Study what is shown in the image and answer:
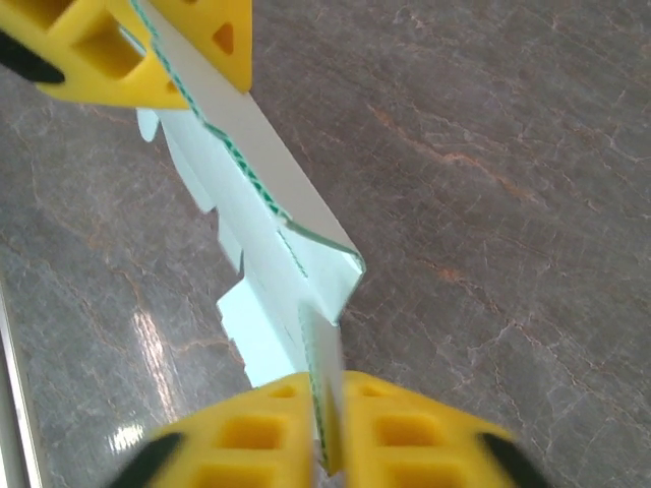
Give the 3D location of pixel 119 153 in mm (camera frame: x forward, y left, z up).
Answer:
(405, 215, 90)

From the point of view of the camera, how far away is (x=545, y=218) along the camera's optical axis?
13.54 inches

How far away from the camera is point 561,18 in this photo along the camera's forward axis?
1.349ft

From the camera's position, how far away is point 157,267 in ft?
1.180

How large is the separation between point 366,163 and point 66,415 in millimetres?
336

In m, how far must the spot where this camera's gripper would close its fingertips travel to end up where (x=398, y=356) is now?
0.238

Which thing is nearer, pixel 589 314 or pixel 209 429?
pixel 209 429

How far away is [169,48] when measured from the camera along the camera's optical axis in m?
0.074

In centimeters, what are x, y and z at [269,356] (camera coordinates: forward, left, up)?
(32.3, 4.9, -9.4)

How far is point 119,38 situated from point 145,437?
1.055 ft

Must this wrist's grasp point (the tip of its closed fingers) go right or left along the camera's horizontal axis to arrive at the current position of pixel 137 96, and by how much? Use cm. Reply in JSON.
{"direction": "left", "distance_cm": 4.1}

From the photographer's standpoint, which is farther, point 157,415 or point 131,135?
point 131,135

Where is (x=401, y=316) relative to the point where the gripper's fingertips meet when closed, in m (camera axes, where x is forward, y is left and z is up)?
(0.234, -0.059, -0.027)

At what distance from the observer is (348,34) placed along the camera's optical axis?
429 mm

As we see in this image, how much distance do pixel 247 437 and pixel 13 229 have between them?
43.2cm

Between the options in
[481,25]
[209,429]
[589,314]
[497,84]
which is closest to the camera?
[209,429]

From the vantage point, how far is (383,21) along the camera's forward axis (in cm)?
43.0

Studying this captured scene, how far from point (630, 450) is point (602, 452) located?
0.019 m

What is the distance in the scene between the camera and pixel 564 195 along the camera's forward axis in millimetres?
349

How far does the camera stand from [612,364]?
302mm

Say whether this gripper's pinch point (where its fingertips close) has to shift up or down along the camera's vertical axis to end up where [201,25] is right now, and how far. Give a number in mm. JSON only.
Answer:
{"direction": "up", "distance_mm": 78}

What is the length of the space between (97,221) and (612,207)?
47.2 cm

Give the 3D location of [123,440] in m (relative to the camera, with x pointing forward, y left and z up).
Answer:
(0.314, 0.164, -0.160)

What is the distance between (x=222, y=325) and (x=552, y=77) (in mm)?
393

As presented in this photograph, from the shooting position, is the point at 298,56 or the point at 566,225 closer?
the point at 566,225

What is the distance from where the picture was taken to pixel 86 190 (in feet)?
1.291

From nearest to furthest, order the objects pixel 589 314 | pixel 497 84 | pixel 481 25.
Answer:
1. pixel 589 314
2. pixel 497 84
3. pixel 481 25
